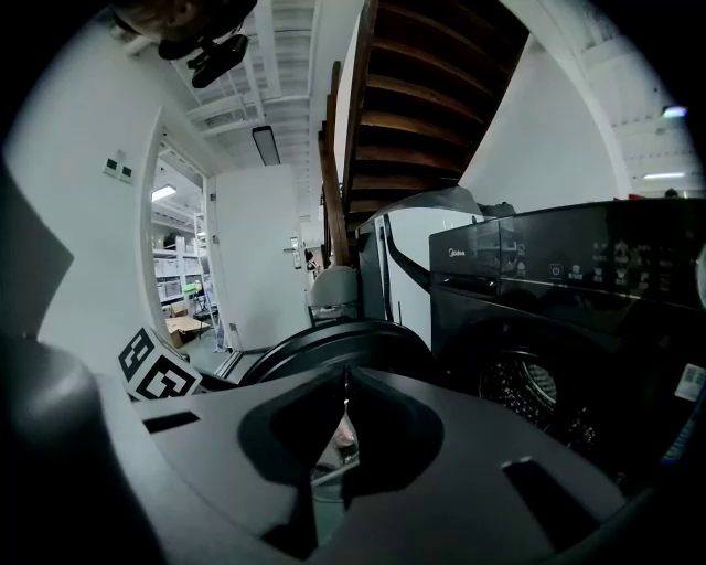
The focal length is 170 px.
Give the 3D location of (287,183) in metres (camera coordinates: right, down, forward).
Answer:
(-0.639, -1.083, 1.532)

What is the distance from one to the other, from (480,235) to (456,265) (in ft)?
0.272

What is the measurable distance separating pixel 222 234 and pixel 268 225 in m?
0.493

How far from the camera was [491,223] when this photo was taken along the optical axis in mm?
206

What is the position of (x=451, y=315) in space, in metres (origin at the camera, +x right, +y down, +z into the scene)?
(0.229, 0.063, 0.331)

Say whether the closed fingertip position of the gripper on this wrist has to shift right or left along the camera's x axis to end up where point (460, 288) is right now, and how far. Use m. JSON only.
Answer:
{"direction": "right", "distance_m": 0.232}

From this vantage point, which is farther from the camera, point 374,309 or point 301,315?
point 301,315

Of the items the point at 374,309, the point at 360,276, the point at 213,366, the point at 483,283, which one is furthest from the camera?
the point at 213,366

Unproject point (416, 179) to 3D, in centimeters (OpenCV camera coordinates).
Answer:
(71.2, -112.1, 149.2)

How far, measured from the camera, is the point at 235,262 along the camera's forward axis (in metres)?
1.482

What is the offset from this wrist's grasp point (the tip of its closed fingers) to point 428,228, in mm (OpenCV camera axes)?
(321, -279, 488)

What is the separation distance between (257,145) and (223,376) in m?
2.290

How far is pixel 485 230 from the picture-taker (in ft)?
0.720

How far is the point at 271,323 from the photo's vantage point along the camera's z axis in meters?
1.655

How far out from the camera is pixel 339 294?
45.43 inches

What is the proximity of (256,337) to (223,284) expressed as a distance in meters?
0.656

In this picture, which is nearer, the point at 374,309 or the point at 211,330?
the point at 374,309

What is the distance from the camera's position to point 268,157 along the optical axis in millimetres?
1584

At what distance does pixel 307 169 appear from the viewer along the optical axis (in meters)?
2.532

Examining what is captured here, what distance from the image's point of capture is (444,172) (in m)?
1.393

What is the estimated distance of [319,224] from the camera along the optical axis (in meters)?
5.730

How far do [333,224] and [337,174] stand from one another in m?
0.554

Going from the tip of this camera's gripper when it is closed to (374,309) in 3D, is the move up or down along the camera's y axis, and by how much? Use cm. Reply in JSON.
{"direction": "down", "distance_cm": 8.2}

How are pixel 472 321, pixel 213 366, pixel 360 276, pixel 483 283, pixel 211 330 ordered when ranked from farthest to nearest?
pixel 211 330 → pixel 213 366 → pixel 360 276 → pixel 472 321 → pixel 483 283

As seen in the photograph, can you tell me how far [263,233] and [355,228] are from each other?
1.013m

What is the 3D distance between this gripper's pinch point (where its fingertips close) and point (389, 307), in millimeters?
743

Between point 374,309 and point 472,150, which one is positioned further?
point 472,150
